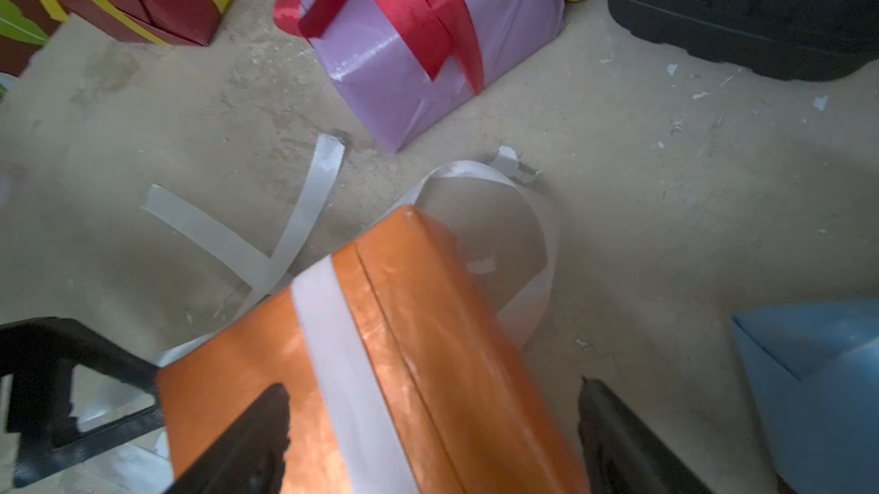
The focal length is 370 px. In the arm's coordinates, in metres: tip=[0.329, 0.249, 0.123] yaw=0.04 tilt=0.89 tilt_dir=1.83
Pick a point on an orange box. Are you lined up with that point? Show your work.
Orange box: at (495, 465)
Where the gripper would land, going straight down: (460, 393)
Error right in the image ~ 0.010 m
Error up in the image ~ -0.018 m
Image right, in the arm's axes = (cos(yaw), sin(yaw)) = (cos(0.04), sin(0.04)) = (0.999, 0.040)
Image up, in the arm's axes = (-sin(yaw), cos(yaw)) = (-0.040, 0.999)
Move = error right * image right + error up * image up = 0.010 * (0.999, 0.040) + (-0.018) * (-0.040, 0.999) = (0.011, -0.018) m
Goal = tip + move = (0.329, 0.249) + (0.011, -0.018) = (0.340, 0.231) m
Distance to move = sqrt(0.011**2 + (-0.018)**2) = 0.021 m
Lined up (within 0.02 m)? 0.021 >= 0.02, so no
